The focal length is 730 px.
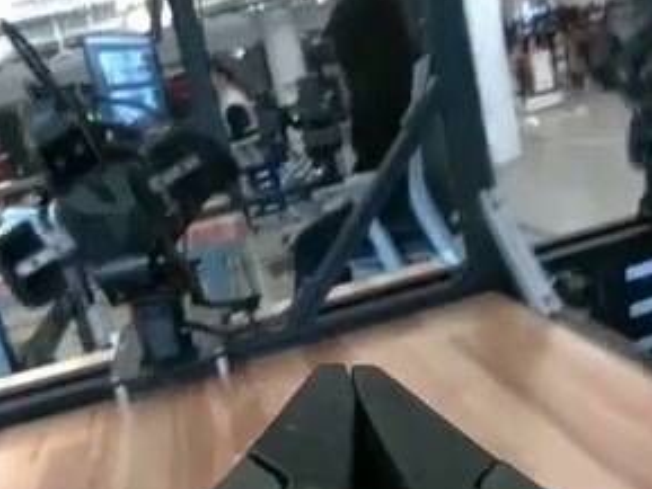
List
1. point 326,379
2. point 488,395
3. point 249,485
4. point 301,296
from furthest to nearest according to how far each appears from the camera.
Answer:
1. point 301,296
2. point 488,395
3. point 326,379
4. point 249,485

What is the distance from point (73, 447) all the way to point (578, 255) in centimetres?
59.0

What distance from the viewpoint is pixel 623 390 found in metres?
0.522

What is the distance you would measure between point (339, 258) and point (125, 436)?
29.0 cm

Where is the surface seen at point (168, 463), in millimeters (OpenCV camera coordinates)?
(-128, 177, 574)

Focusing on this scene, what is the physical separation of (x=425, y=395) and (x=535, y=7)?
14.829ft

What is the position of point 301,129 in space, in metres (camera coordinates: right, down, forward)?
(-0.079, -0.343, 2.222)

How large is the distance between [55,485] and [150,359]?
0.211 meters

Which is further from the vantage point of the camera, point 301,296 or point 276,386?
point 301,296

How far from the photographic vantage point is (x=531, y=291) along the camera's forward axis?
0.731 m

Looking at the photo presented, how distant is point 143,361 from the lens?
0.775 m

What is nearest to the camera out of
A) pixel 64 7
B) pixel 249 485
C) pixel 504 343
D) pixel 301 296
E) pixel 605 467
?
pixel 249 485

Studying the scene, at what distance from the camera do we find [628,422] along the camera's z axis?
1.579ft

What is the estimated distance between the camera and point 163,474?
0.558m

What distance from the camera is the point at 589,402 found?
519mm

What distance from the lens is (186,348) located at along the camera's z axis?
77.6cm

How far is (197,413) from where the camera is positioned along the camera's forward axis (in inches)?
25.85

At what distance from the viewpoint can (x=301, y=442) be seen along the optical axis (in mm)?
78

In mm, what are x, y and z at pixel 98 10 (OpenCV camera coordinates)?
(-1419, -1449, 4529)

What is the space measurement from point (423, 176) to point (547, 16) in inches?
166.82

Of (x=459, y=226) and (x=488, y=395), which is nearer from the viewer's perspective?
(x=488, y=395)

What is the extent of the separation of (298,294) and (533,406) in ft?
1.070

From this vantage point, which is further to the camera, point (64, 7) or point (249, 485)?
point (64, 7)
